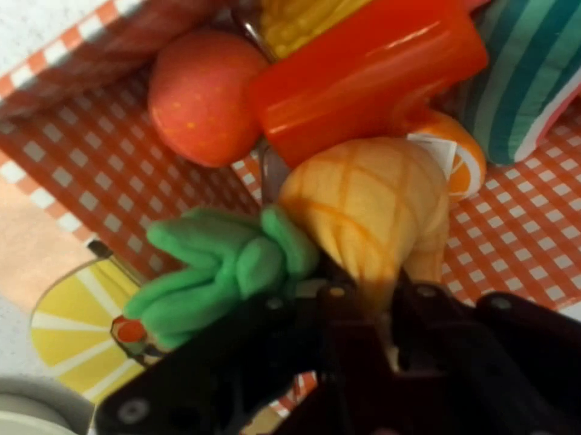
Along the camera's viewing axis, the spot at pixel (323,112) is 15.6 cm out.
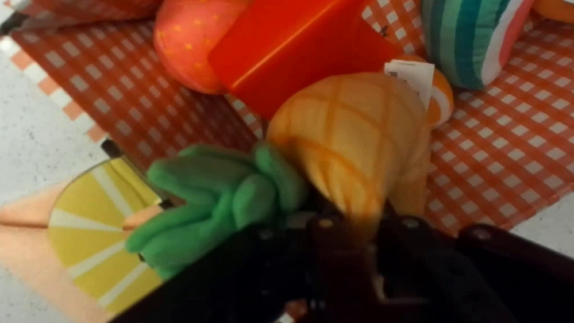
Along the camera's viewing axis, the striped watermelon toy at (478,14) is 18.5 cm out.
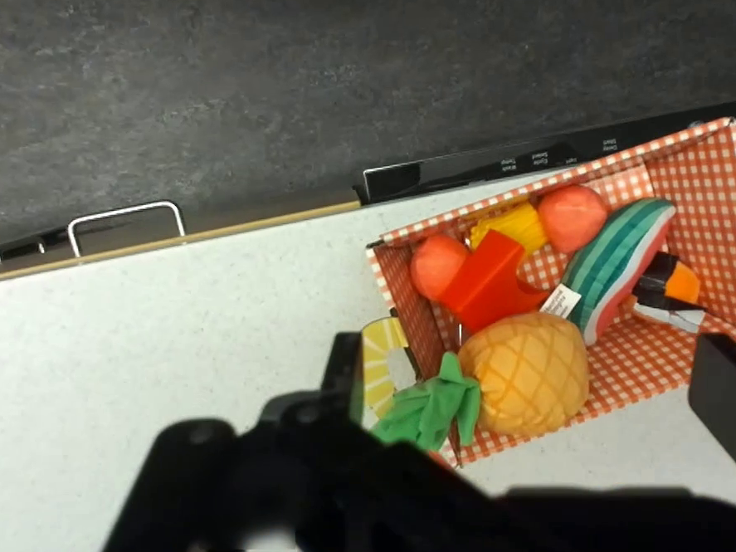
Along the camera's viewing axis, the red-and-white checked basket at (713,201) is 43.8 cm out.
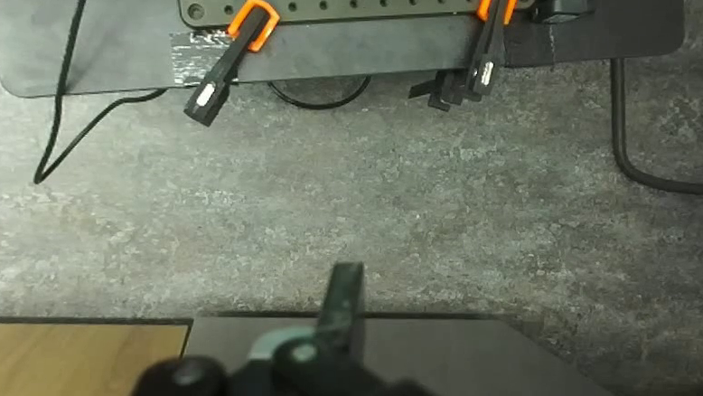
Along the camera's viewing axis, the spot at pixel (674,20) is 63.5 cm out.
